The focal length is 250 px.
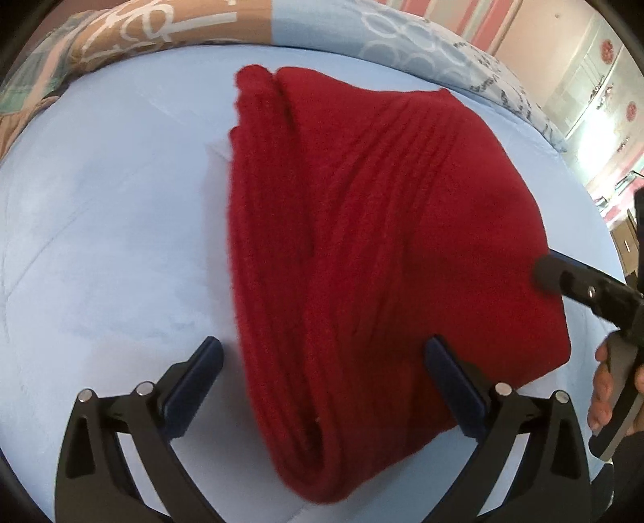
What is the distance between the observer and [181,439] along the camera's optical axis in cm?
8.4

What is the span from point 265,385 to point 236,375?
0.03 metres

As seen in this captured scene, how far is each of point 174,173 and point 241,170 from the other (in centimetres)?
9.7

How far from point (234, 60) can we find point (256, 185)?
1.252 ft

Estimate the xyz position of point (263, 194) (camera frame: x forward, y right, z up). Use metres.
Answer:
(0.107, -0.027, 0.031)

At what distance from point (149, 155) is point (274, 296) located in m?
0.18

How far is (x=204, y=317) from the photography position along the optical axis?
0.12 m

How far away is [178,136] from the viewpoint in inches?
7.15

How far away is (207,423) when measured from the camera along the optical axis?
9.3 centimetres

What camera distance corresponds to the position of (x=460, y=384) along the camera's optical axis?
72mm

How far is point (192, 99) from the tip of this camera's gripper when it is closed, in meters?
0.29

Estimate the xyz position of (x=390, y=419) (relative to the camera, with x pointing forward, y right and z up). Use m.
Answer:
(0.091, 0.030, -0.068)

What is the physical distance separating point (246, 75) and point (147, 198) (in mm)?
113

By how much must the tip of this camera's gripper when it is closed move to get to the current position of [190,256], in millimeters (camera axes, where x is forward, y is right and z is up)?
(2, -78, 40)

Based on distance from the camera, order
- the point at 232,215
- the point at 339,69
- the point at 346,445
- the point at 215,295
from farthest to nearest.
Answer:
the point at 339,69 → the point at 215,295 → the point at 232,215 → the point at 346,445

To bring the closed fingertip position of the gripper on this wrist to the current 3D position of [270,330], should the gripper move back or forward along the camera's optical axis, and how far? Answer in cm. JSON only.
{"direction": "back", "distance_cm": 3.8}

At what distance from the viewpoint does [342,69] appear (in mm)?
338

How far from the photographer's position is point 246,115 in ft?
0.38

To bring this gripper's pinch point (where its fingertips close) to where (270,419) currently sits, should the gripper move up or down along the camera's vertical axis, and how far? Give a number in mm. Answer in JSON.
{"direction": "down", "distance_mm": 27}

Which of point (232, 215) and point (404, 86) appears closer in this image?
point (232, 215)

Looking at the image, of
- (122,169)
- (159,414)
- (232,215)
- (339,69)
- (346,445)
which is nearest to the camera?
(159,414)

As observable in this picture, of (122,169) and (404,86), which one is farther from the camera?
(404,86)

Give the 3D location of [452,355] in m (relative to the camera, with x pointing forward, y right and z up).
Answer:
(0.085, 0.052, -0.036)

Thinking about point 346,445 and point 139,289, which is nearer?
point 346,445

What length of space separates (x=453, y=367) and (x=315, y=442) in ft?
0.21

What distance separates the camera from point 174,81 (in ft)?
0.78

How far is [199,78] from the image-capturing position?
24.7cm
